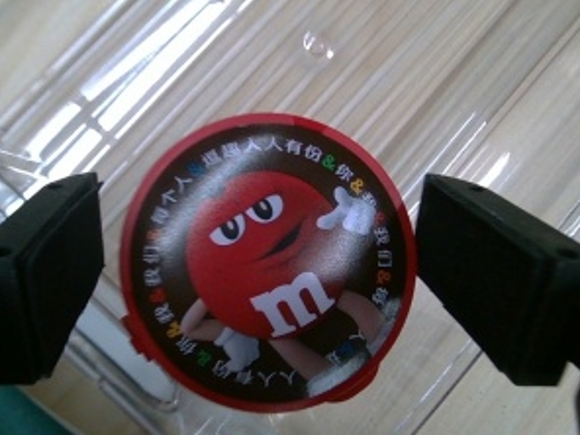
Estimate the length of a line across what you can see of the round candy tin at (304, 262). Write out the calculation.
Physical span ≈ 5.7 cm
Edge pixels: (122, 262), (414, 262)
Span in the image = 414 - 122 = 292 px
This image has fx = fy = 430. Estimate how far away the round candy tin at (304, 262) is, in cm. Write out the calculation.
Distance = focal length × physical span / span in the image = 430 × 5.7 / 292 = 8.4 cm
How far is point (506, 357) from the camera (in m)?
0.07
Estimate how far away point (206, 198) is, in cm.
8.2
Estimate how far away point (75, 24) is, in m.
0.18
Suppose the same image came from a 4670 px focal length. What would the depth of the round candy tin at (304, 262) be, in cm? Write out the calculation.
Distance = focal length × physical span / span in the image = 4670 × 5.7 / 292 = 91.2 cm
